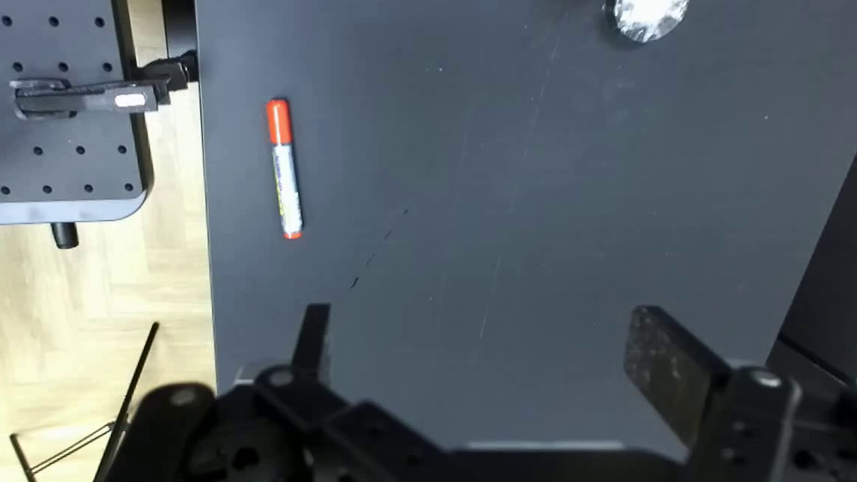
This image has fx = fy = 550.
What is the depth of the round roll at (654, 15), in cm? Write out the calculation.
True size ≈ 6.9 cm
Edges: (606, 15), (684, 15)
Apparent size = 684 − 606 = 78 px
Depth = focal length × true size ÷ apparent size = 550 × 6.9 ÷ 78 = 48.7 cm
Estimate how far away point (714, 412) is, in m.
0.10
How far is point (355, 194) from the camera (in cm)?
54.4
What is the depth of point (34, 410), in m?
1.42
